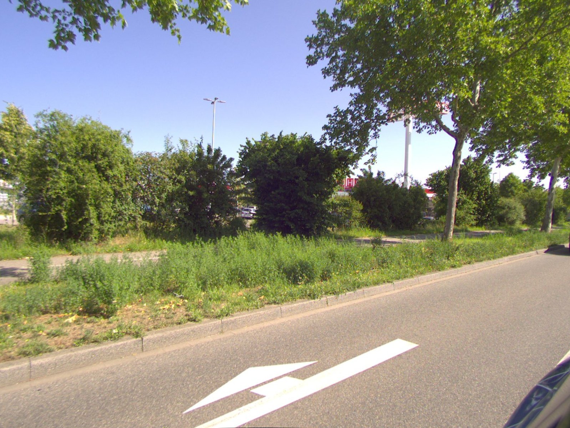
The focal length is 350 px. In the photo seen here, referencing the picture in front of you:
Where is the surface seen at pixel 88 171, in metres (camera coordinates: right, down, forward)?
(-5.88, -1.24, 10.23)

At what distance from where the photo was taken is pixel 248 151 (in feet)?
60.2

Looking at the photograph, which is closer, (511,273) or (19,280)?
(19,280)

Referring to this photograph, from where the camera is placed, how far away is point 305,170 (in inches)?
681

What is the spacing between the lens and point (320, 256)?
7636mm

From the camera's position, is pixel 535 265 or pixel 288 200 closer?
pixel 535 265

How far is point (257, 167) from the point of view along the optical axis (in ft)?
52.6

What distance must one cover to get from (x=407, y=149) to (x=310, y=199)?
5294cm

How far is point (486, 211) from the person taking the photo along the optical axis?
3357cm

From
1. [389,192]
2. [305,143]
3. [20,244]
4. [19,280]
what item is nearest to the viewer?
[19,280]

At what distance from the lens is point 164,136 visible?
1352 cm

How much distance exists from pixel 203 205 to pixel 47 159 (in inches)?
219

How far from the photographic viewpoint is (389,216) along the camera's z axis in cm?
2310

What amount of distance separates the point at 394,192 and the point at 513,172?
2434 inches

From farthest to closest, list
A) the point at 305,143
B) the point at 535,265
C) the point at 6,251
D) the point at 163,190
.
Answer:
the point at 305,143
the point at 163,190
the point at 535,265
the point at 6,251

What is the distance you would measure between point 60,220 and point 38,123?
10.3 ft

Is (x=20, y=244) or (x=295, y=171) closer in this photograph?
(x=20, y=244)

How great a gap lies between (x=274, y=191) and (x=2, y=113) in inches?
526

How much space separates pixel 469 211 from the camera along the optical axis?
3340cm

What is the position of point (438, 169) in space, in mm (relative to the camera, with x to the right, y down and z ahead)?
(15074, -4186, 35846)

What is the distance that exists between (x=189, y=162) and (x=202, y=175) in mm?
694

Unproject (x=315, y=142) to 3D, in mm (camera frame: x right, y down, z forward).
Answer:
(1498, -3426, 17678)

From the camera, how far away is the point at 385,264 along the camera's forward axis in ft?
26.9
